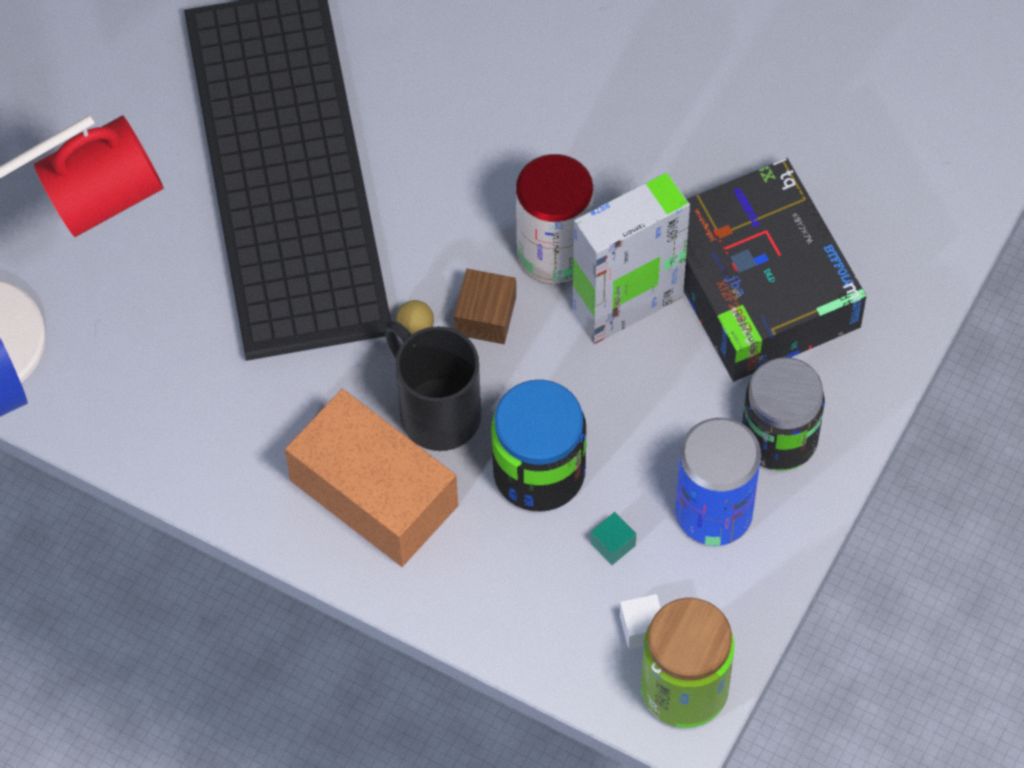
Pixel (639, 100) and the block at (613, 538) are 44 centimetres apart.
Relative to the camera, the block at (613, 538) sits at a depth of 286 centimetres.
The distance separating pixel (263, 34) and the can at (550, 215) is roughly 37 centimetres.
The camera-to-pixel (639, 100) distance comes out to 308 centimetres.
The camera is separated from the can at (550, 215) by 289 centimetres.
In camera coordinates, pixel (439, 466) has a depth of 285 centimetres.
